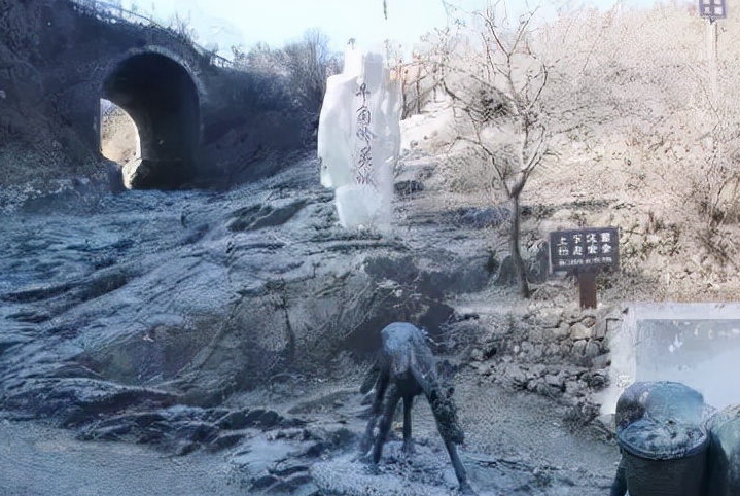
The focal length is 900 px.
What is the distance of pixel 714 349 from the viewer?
1014 cm

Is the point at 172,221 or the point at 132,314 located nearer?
the point at 132,314

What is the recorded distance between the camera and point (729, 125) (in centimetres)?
1536

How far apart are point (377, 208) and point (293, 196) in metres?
2.99

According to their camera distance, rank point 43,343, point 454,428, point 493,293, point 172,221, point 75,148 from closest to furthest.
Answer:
1. point 454,428
2. point 43,343
3. point 493,293
4. point 172,221
5. point 75,148

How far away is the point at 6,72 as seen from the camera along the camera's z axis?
2258 cm

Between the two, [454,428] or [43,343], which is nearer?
[454,428]

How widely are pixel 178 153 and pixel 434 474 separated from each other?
2421 cm

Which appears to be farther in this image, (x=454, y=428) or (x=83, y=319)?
(x=83, y=319)

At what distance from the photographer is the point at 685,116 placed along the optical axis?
58.6 ft

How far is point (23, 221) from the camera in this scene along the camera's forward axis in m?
17.0

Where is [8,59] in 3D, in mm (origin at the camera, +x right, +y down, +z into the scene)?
(-8971, -4701, 22781)

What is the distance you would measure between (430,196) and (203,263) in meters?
6.81

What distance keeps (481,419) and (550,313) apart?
7.66 feet

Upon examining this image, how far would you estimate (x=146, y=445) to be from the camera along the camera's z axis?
8.95 m

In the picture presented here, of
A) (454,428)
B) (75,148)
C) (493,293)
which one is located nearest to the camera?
(454,428)

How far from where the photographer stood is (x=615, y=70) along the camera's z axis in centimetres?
2037

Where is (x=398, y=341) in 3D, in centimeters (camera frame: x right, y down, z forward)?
(26, 84, 810)

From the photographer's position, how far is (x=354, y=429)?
9.52 m

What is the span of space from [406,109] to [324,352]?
17.0 m

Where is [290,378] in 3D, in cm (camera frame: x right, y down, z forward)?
(-98, 161, 1123)

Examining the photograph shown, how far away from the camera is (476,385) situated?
11843 mm

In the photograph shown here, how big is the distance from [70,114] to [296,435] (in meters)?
17.5
